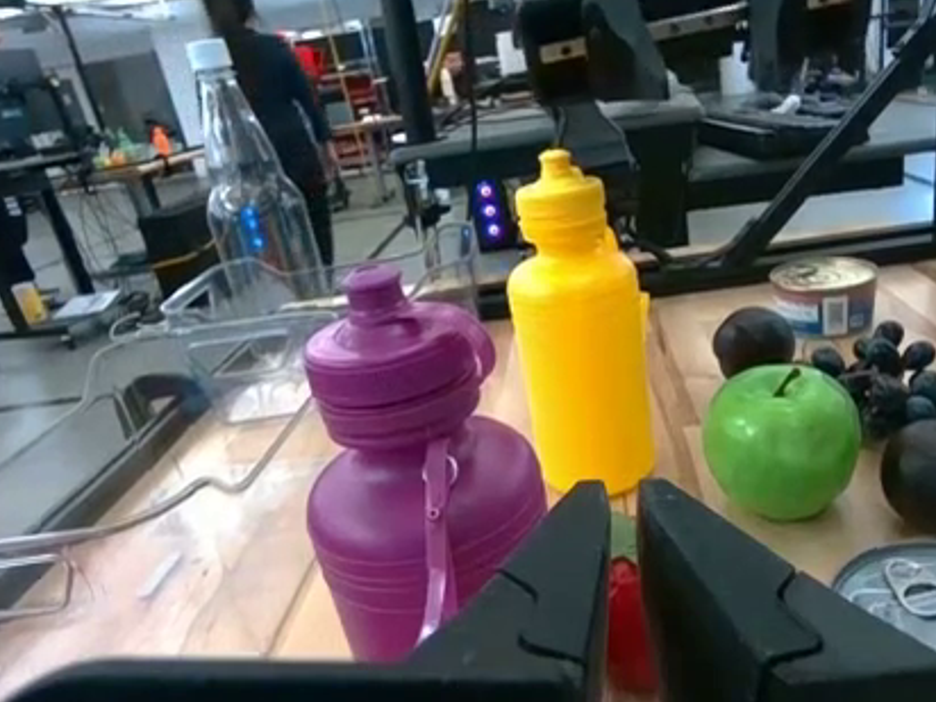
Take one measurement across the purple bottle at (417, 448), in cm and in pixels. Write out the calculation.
Physical size ≈ 5.6 cm
Endpoints: (312, 487), (493, 421)
Apparent size = √((493 − 312)² + (487 − 421)²) = 193 px
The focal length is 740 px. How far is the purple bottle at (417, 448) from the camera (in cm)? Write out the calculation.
Distance from the camera = focal length × physical size ÷ apparent size = 740 × 5.6 ÷ 193 = 21.5 cm
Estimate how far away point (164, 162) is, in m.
4.465
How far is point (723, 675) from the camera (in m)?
0.069
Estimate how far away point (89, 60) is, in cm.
450.6
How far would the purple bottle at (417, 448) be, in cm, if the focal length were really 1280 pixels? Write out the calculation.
Distance from the camera = focal length × physical size ÷ apparent size = 1280 × 5.6 ÷ 193 = 37.1 cm
